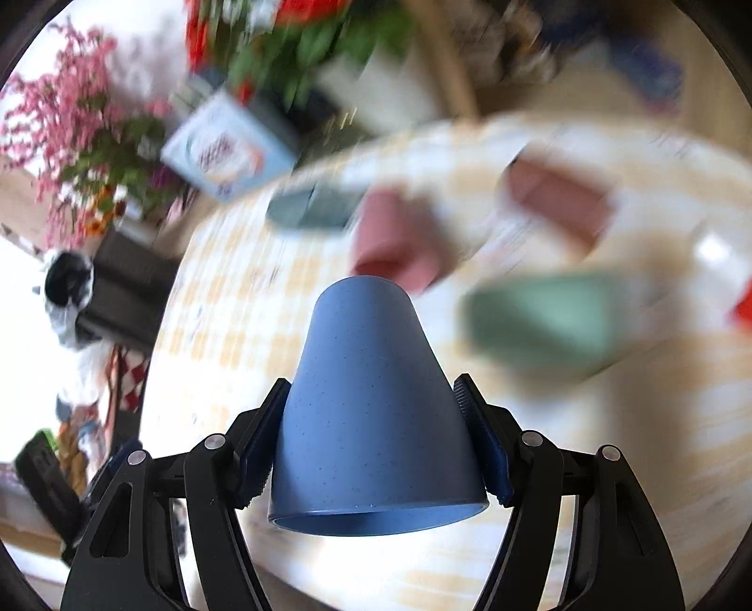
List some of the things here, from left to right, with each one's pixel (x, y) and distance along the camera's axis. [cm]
1. light blue box: [227, 149]; 46.1 cm
2. red flower plant: [243, 94]; 27.2 cm
3. dark teal object: [320, 207]; 30.0 cm
4. dark teal object: [374, 438]; 6.8 cm
5. white flower pot: [389, 95]; 27.8 cm
6. pink cup: [396, 241]; 20.7 cm
7. dark teal object: [571, 321]; 13.4 cm

